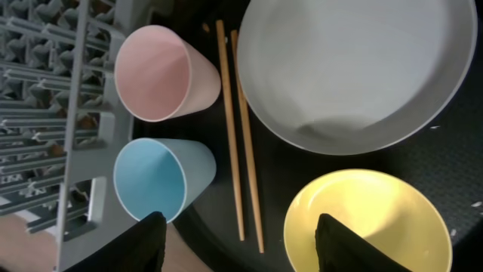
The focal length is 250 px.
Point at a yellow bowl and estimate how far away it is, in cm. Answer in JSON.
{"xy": [376, 204], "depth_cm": 22.7}
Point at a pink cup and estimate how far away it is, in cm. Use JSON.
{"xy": [168, 84], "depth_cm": 24.7}
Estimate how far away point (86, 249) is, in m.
0.267
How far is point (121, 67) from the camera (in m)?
0.213
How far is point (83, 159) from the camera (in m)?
0.236
